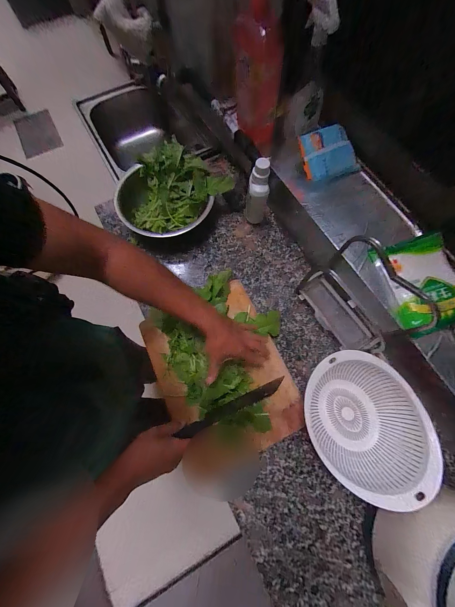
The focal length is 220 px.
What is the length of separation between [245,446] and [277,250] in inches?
20.49

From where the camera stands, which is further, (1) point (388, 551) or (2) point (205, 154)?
(2) point (205, 154)

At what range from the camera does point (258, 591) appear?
2.698 ft

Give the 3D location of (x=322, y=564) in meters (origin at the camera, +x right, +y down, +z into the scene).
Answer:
(0.192, 0.526, 0.443)

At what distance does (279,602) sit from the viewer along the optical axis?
16.62 inches

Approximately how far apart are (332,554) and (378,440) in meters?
0.24

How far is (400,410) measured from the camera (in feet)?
1.54

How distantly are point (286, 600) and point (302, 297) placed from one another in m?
0.61

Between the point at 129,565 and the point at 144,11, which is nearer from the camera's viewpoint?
the point at 144,11

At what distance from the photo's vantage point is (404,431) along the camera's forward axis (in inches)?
17.93

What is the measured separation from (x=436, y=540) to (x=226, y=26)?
41.63 inches

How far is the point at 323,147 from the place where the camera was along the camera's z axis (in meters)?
0.52

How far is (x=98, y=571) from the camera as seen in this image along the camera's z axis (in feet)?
3.24

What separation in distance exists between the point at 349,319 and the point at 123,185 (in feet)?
2.55

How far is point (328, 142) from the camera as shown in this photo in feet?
1.70

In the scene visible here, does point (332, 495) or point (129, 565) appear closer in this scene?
point (332, 495)

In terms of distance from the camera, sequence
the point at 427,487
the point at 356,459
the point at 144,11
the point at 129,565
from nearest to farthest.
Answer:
the point at 427,487, the point at 356,459, the point at 144,11, the point at 129,565

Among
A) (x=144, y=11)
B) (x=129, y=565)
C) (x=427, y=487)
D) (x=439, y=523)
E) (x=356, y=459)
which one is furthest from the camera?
(x=129, y=565)

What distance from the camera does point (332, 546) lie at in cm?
45.1

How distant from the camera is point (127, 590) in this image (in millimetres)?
959

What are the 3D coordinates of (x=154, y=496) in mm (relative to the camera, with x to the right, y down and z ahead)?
(-385, 1024, 1165)

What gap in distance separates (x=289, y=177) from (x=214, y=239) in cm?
26.8

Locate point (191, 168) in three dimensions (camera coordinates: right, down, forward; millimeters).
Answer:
(-105, -392, 638)
